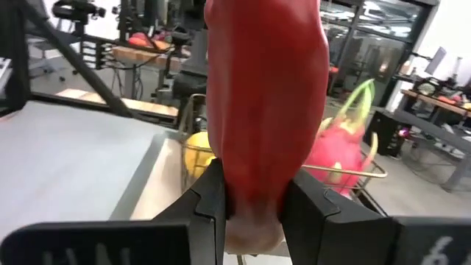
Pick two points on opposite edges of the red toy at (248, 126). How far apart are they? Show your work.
Physical size ≈ 4.1 cm
Endpoints: (208, 127), (319, 125)
Size in pixels = √((319 - 208)² + (127 - 125)²) = 111 px
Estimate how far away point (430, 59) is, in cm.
312.5
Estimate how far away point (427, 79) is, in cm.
305.1
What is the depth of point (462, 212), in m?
2.084
